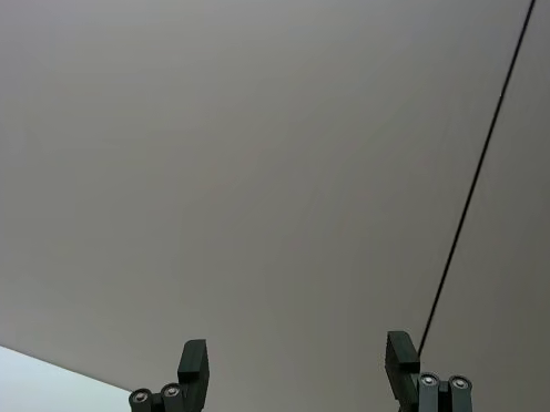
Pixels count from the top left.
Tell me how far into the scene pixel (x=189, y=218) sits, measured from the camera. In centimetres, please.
Approx. 51.9 cm.
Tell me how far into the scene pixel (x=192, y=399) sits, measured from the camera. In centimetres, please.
Approx. 14.2 cm.
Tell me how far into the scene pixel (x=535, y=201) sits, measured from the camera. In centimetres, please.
Approx. 43.8 cm.
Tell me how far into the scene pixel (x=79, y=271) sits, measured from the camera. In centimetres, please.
Approx. 55.4 cm.
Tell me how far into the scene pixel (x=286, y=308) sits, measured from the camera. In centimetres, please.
Approx. 50.8 cm.
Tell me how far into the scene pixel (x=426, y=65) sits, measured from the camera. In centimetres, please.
Approx. 44.7 cm.
